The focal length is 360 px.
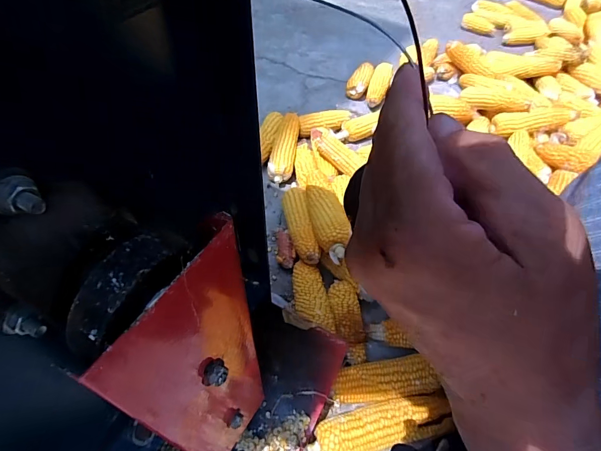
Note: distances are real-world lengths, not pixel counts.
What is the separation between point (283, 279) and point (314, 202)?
0.526ft

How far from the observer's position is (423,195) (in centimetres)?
9.2

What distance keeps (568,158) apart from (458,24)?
1002 mm

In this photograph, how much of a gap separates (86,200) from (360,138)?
0.841 metres

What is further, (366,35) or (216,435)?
(366,35)

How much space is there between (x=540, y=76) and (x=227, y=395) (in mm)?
1307

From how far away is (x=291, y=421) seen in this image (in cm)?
50.5

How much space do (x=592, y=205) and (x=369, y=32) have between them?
144.9 centimetres

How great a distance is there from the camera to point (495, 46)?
1.438 m

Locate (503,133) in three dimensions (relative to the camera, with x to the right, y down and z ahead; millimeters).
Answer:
(508, -231, 901)

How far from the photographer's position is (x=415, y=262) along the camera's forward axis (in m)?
0.091

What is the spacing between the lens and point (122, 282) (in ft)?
0.464

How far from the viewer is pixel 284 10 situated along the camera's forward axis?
1530mm

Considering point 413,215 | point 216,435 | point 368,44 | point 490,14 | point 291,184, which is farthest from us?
point 490,14

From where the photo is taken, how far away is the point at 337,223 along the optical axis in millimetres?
627

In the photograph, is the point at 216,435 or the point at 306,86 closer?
the point at 216,435

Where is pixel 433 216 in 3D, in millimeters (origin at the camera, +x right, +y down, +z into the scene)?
(33, -2, 90)

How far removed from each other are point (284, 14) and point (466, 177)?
65.33 inches

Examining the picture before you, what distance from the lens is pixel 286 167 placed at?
2.705ft

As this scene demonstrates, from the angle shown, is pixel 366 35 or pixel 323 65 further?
pixel 366 35

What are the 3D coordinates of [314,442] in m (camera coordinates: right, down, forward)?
(0.020, 0.300, 0.497)

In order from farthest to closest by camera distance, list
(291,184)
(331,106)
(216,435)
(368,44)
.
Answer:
(368,44) → (331,106) → (291,184) → (216,435)

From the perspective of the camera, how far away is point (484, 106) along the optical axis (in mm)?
959
